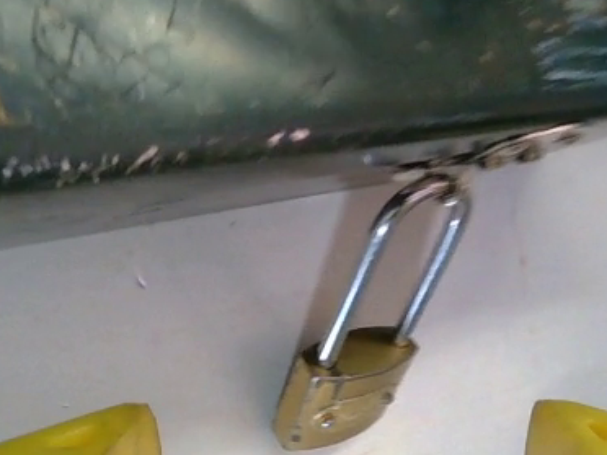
<question>For a person standing where the camera is and facing the same way, which hand, right or left, is farther from the silver U-shaped shackle?</question>
<answer>left</answer>
<question>If the padlock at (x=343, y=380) and the silver U-shaped shackle traded places, would the silver U-shaped shackle end up to the right or left of the padlock?</question>
<answer>left</answer>
<question>Scanning upward from the bottom edge of the image, which of the silver U-shaped shackle or the padlock do you hit last?</question>
<answer>the silver U-shaped shackle</answer>
